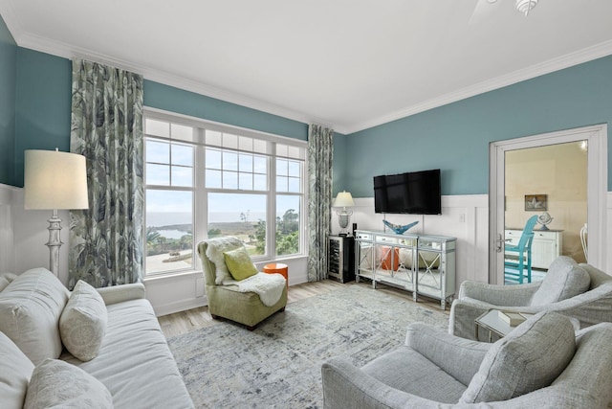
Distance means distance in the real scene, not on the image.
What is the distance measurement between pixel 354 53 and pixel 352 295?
305 cm

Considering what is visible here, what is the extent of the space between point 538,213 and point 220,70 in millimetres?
3999

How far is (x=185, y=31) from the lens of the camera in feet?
7.68

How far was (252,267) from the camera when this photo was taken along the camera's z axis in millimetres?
3174

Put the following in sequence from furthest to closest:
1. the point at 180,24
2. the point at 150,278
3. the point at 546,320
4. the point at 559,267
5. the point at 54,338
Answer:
the point at 150,278 → the point at 180,24 → the point at 559,267 → the point at 54,338 → the point at 546,320

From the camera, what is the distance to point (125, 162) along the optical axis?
2.82 meters

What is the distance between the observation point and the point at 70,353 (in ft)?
4.86

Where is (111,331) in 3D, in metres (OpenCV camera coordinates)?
(-1.31, 0.85, 1.76)

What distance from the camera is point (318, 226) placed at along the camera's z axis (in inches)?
179

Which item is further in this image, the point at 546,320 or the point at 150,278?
the point at 150,278

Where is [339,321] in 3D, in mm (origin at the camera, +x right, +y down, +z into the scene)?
(379, 1302, 2924)

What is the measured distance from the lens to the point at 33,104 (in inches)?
97.5

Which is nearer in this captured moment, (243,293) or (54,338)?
(54,338)

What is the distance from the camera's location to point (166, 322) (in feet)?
9.59

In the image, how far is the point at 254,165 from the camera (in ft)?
13.3

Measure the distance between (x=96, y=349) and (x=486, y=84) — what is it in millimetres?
4468

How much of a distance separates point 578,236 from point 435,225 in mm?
1432

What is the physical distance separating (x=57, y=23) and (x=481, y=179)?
15.4 feet

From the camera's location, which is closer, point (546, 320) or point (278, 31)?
point (546, 320)

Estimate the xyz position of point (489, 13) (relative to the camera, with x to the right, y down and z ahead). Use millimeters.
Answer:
(1443, -1500, 2064)

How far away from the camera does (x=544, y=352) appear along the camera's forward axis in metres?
0.82

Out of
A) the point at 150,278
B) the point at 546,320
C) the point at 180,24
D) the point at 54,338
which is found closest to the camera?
the point at 546,320

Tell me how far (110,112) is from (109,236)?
1.29 metres
